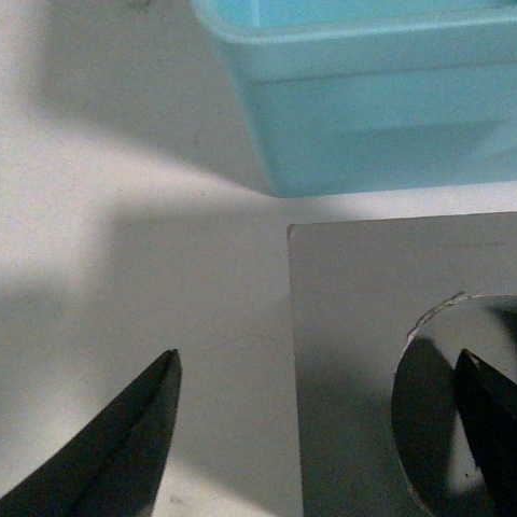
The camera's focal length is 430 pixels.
Q1. Compute the left/right, up/down and forward/back components of the move to the blue box near <409, 108>, in the hand frame. A rough figure will do.
A1. right 0.03 m, up 0.05 m, forward 0.05 m

Q2. Does reaching the round-recess cube near <377, 280> mean moving the hand left or right?
A2. right

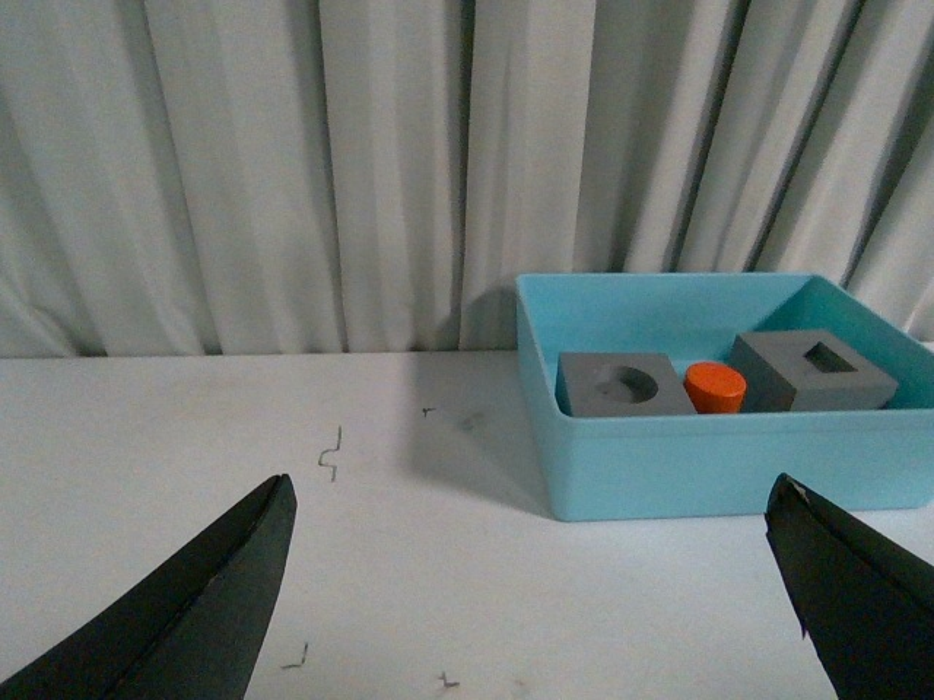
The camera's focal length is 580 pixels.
Q3. Does reaching the box near <701, 467> mean moving the hand left or right?
A3. right

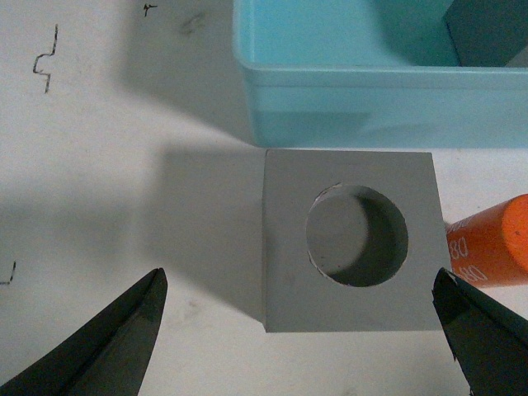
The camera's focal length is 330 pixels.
Q4. Does reaching the cube near <351, 239> mean moving the hand left or right?
A4. right

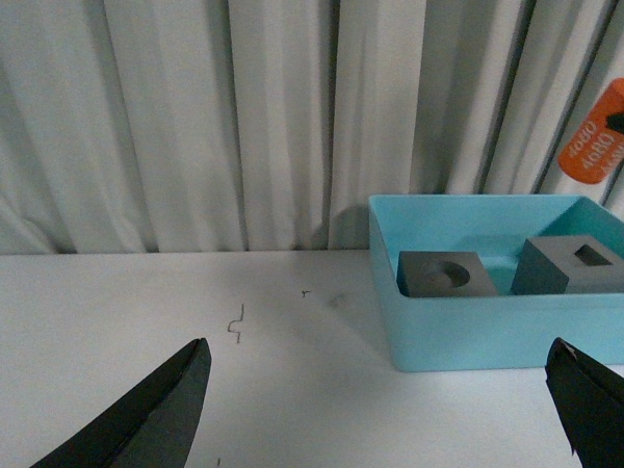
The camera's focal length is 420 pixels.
Q5. Does reaching the cylinder near <601, 131> mean moving the hand left or right?
A5. right

